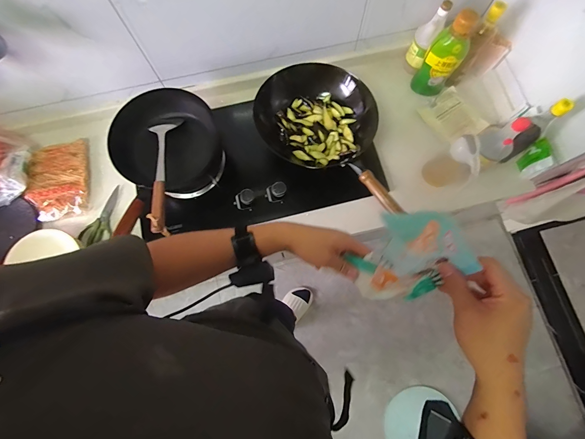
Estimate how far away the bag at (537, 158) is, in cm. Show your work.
Edges: (518, 168), (552, 149)
True size: about 11.1 cm
Size in the image = sqrt((552 - 518)^2 + (168 - 149)^2) = 39 px
Focal length: about 300 px
Depth = focal length * true size / size in the image = 300 * 11.1 / 39 = 85.4 cm
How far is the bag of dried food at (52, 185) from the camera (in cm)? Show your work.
Edges: (56, 144), (56, 220)
True size: about 23.7 cm
Size in the image = 220 - 144 = 76 px
Depth = focal length * true size / size in the image = 300 * 23.7 / 76 = 93.6 cm
